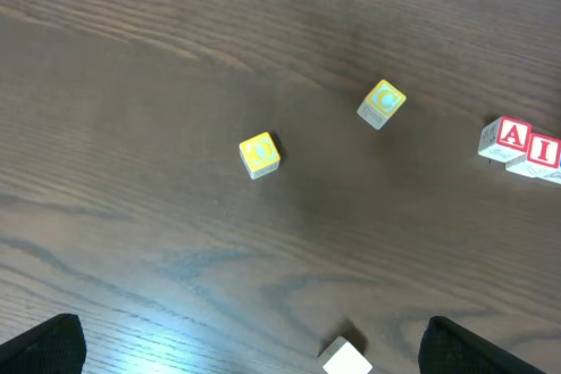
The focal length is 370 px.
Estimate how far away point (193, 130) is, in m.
0.376
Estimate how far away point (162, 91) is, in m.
0.384
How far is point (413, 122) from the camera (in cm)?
37.7
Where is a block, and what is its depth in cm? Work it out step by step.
Location: (384, 100)
Edge pixels: (369, 93), (392, 114)
Size in the image = sqrt((392 - 369)^2 + (114 - 93)^2) = 31 px
Actual size ≈ 2.9 cm
Depth = focal length * actual size / size in the image = 370 * 2.9 / 31 = 34.6 cm
